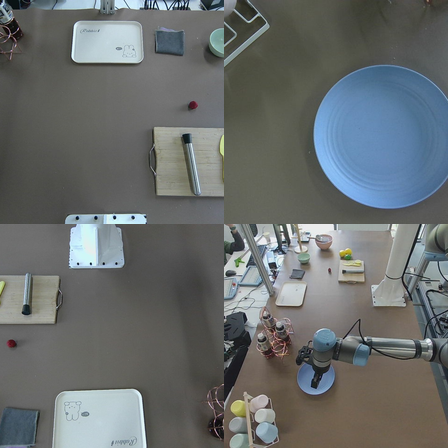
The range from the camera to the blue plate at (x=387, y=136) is 0.372 metres.
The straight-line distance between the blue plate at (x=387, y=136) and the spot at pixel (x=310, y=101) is 0.146 metres.
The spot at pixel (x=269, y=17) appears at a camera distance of 0.406 metres.
